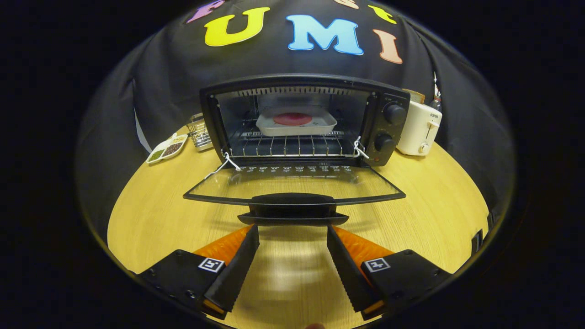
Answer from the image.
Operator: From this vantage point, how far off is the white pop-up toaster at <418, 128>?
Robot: 10.1 inches.
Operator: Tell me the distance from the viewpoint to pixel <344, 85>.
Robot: 6.3 inches.
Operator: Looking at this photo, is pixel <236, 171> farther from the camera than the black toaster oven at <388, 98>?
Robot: Yes.
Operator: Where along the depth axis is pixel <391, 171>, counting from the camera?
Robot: 10.8 inches.
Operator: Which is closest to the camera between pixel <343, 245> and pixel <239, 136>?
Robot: Pixel <343, 245>.
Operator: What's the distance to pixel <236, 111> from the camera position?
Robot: 10.3 inches.
